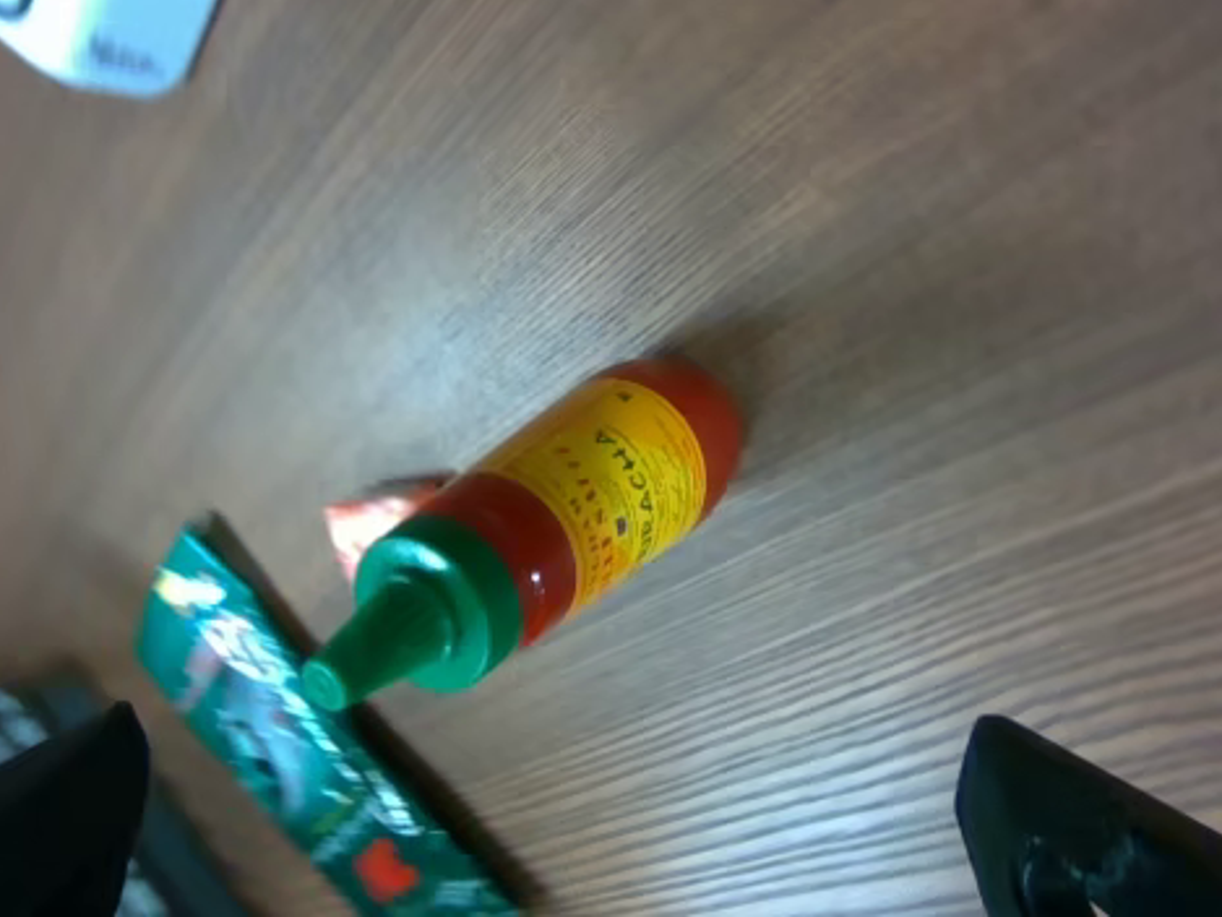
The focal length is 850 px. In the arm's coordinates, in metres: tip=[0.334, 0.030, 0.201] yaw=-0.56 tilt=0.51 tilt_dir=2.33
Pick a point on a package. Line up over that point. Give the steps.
Package: pixel (342, 803)
Going straight down, the gripper lands at: (872, 377)
Gap right in the image ≈ -0.251 m
Gap up in the image ≈ -0.271 m
Image right, in the arm's axes = (cos(yaw), sin(yaw)) = (cos(-0.56), sin(-0.56)) = (0.847, -0.531)
Image up, in the arm's axes = (-sin(yaw), cos(yaw)) = (0.531, 0.847)
Move = gap right * image right + gap up * image up = -0.251 * (0.847, -0.531) + (-0.271) * (0.531, 0.847) = (-0.356, -0.096) m
New position = tip + move = (0.334, 0.030) + (-0.356, -0.096) = (-0.022, -0.066) m
Distance to move = sqrt((-0.356)^2 + (-0.096)^2) = 0.369 m
Already lined up (within 0.02 m)? 0.369 >= 0.02, so no
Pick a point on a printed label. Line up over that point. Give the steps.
Printed label: pixel (608, 459)
Going straight down, the gripper lands at: (872, 377)
Gap right in the image ≈ -0.054 m
Gap up in the image ≈ -0.012 m
Image right, in the arm's axes = (cos(yaw), sin(yaw)) = (cos(-0.56), sin(-0.56)) = (0.847, -0.531)
Image up, in the arm's axes = (-sin(yaw), cos(yaw)) = (0.531, 0.847)
Move = gap right * image right + gap up * image up = -0.054 * (0.847, -0.531) + (-0.012) * (0.531, 0.847) = (-0.052, 0.019) m
New position = tip + move = (0.334, 0.030) + (-0.052, 0.019) = (0.282, 0.049) m
Distance to move = sqrt((-0.052)^2 + 0.019^2) = 0.055 m
Already lined up (within 0.02 m)? 0.055 >= 0.02, so no
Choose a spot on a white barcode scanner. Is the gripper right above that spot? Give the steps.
White barcode scanner: pixel (110, 32)
Going straight down, the gripper lands at: (872, 377)
Gap right in the image ≈ -0.305 m
Gap up in the image ≈ 0.120 m
Image right, in the arm's axes = (cos(yaw), sin(yaw)) = (cos(-0.56), sin(-0.56)) = (0.847, -0.531)
Image up, in the arm's axes = (-sin(yaw), cos(yaw)) = (0.531, 0.847)
Move = gap right * image right + gap up * image up = -0.305 * (0.847, -0.531) + 0.120 * (0.531, 0.847) = (-0.195, 0.264) m
New position = tip + move = (0.334, 0.030) + (-0.195, 0.264) = (0.139, 0.294) m
Distance to move = sqrt((-0.195)^2 + 0.264^2) = 0.328 m
Lined up (within 0.02 m)? 0.328 >= 0.02, so no
